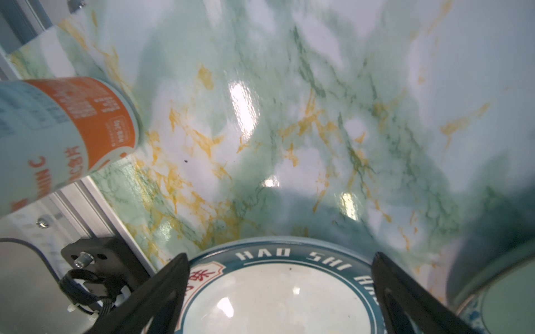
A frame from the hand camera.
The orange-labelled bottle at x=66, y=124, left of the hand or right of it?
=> Should be left.
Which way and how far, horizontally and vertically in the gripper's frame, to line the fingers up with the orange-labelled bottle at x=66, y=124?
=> You'd move 8.5 cm to the left and 6.5 cm up.
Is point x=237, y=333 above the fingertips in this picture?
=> No.
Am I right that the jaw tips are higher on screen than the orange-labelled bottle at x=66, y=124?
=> No.
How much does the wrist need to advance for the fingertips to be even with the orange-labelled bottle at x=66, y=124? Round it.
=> Estimated 1 centimetre.
